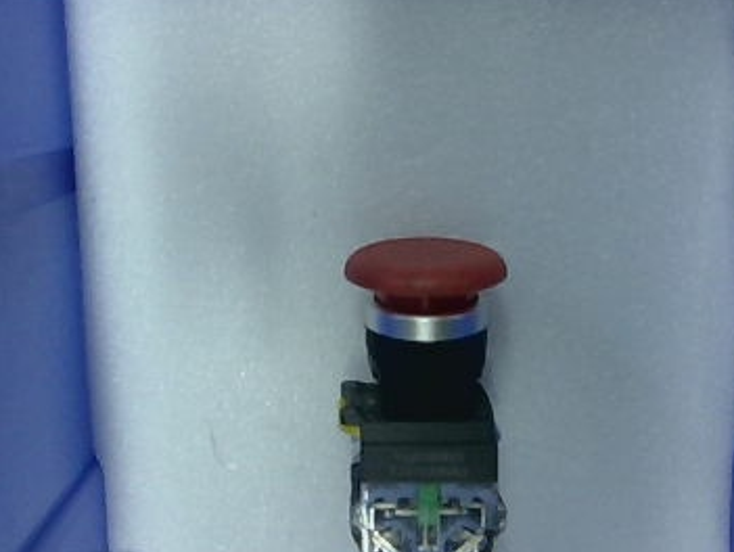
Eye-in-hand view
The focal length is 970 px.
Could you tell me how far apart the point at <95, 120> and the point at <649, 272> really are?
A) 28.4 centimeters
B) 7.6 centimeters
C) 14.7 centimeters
C
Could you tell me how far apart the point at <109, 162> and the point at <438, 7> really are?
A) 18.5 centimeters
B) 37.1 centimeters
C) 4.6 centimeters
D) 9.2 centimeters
D
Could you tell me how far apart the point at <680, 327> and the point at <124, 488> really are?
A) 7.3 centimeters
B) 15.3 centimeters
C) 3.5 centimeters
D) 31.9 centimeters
B
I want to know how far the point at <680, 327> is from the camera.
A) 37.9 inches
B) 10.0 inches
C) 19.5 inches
B
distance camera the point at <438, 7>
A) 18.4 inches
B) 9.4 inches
B
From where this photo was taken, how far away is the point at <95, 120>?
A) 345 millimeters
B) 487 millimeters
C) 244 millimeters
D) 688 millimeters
C
